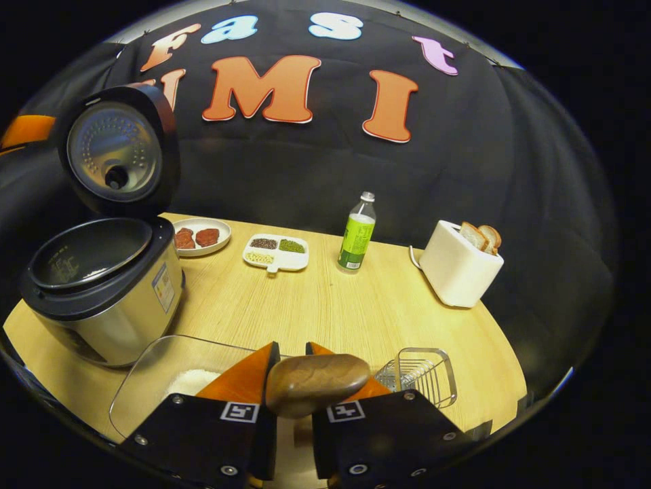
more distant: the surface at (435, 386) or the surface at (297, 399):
the surface at (435, 386)
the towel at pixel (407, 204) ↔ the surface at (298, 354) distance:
not in the image
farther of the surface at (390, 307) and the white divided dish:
the white divided dish
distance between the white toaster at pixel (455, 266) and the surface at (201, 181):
81 centimeters
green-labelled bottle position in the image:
(357, 233)
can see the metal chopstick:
nope
